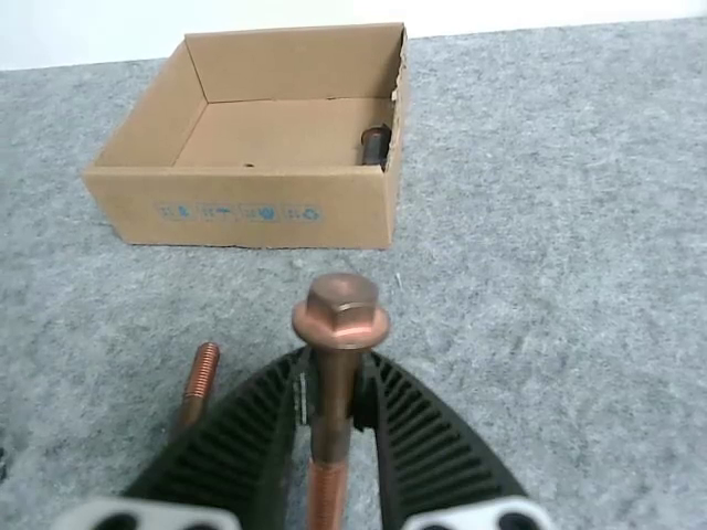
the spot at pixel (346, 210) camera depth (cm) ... 24
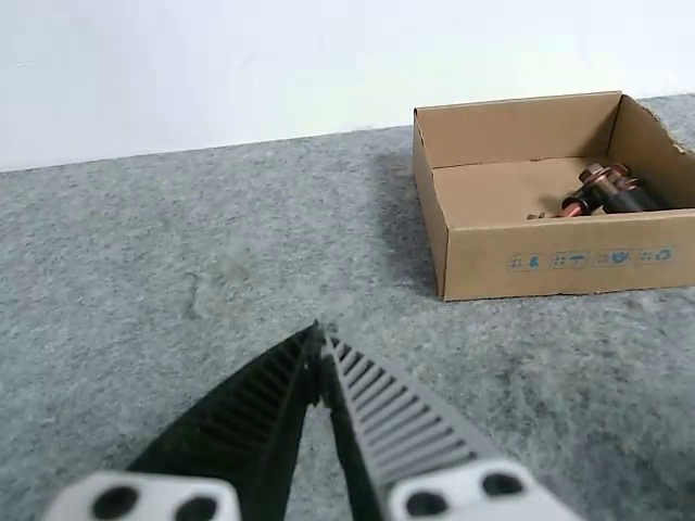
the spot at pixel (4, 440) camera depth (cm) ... 23
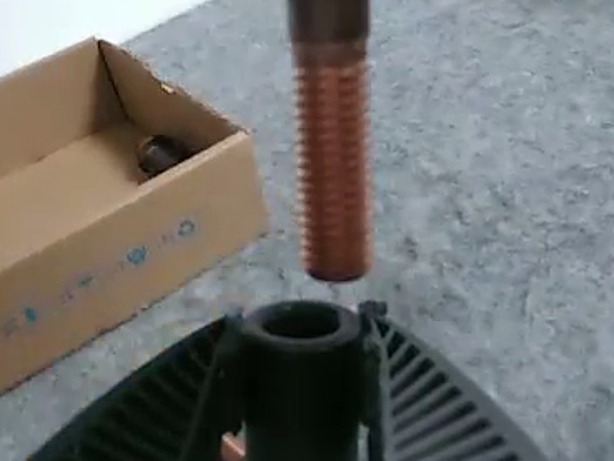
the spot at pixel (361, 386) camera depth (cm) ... 12
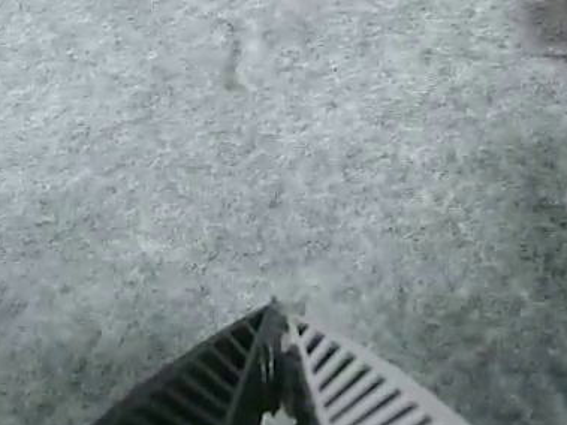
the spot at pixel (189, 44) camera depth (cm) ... 29
